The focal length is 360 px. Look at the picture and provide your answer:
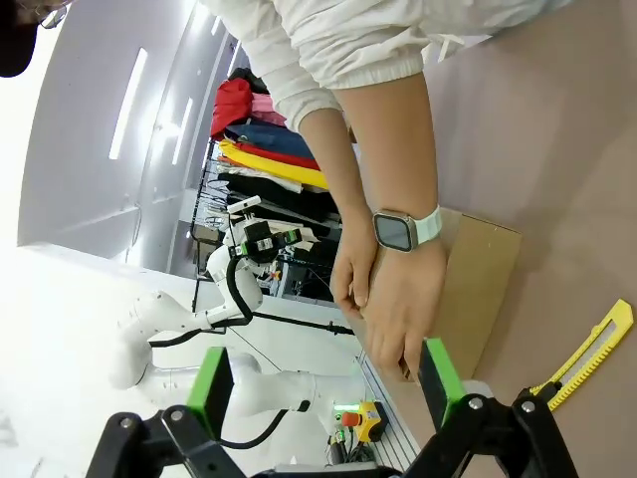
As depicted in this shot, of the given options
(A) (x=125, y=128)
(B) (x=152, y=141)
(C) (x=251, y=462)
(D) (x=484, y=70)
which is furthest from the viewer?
(B) (x=152, y=141)

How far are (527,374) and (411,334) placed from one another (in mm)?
127

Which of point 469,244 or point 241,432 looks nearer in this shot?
point 469,244

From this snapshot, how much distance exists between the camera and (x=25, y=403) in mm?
1583

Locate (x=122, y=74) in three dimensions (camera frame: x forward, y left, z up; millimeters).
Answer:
(2668, 1765, 1551)

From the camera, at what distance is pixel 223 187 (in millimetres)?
2135

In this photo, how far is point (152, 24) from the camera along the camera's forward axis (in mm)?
2845

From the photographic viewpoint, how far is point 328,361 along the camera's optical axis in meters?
1.32

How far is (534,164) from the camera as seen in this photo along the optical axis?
0.34m

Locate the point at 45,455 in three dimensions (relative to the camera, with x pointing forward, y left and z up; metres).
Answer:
(1.706, 1.950, -1.494)

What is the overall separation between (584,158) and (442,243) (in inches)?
6.64

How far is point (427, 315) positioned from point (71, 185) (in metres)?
2.93

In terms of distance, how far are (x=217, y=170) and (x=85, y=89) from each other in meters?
1.39

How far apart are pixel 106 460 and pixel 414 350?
0.33 meters

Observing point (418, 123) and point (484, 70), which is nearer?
point (418, 123)

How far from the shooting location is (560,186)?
0.30 meters

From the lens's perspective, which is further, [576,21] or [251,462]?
[251,462]

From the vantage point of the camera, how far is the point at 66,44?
1696 mm

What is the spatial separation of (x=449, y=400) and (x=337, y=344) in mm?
1293

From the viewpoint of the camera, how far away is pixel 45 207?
2.04 meters

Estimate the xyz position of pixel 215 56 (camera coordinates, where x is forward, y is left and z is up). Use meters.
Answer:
(5.549, 1.802, 3.320)

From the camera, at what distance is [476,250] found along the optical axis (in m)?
0.34

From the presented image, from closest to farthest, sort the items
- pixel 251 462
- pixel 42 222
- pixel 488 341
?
pixel 488 341 < pixel 251 462 < pixel 42 222
